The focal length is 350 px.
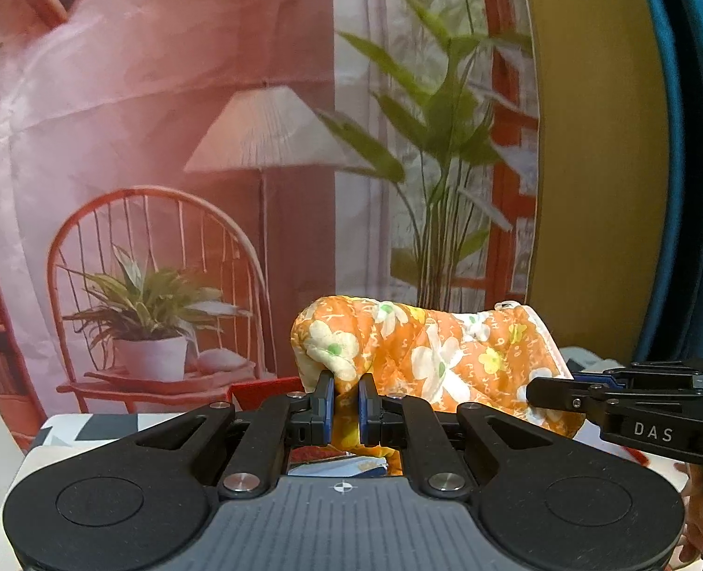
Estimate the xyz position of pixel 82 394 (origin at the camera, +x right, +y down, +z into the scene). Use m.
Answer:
(-0.512, 0.204, 0.496)

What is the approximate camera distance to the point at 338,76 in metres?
0.442

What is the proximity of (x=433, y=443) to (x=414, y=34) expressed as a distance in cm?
57.1

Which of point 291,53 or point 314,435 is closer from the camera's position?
point 314,435

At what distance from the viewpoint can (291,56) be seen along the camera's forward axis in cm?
41.7

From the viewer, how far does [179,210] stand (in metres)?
0.451

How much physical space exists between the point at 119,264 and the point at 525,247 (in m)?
0.696

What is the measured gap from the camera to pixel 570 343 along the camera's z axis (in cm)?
61.9

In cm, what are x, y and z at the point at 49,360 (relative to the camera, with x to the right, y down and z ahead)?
(-56.3, 13.4, 45.8)

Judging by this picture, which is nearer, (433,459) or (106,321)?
(433,459)

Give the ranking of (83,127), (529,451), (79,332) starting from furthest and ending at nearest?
1. (79,332)
2. (83,127)
3. (529,451)

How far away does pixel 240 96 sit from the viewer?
420 millimetres

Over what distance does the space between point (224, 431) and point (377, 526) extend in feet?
0.167

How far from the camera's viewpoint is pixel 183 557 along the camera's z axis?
1.42 inches

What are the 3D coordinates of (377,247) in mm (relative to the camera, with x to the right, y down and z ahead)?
(40, -59, 539)

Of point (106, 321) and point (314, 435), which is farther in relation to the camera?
point (106, 321)

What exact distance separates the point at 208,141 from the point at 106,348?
382 millimetres

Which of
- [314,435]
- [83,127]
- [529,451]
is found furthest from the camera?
[83,127]

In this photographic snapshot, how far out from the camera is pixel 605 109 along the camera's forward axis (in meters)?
0.458

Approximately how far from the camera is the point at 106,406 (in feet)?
1.690

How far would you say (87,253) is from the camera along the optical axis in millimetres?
430

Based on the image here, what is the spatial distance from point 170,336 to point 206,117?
0.341 m

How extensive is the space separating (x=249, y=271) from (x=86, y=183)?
298mm
